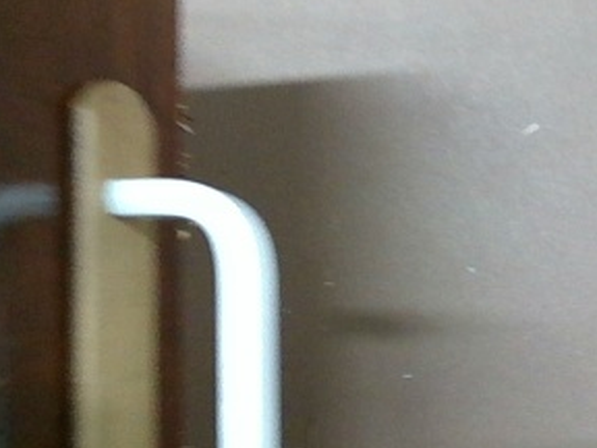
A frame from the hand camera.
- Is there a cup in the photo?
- No, there is no cup in the photo.
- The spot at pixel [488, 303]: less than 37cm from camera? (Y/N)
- Y
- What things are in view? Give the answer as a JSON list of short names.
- ["white handle", "tan backing plate", "dark reddish-brown panel", "grey-brown surface"]
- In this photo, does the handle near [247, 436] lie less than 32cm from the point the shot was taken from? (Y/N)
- Y
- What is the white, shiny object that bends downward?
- It is a handle.
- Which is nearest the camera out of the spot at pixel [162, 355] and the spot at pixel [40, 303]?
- the spot at pixel [40, 303]
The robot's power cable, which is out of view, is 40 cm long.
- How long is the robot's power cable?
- The robot's power cable is 40 cm long.
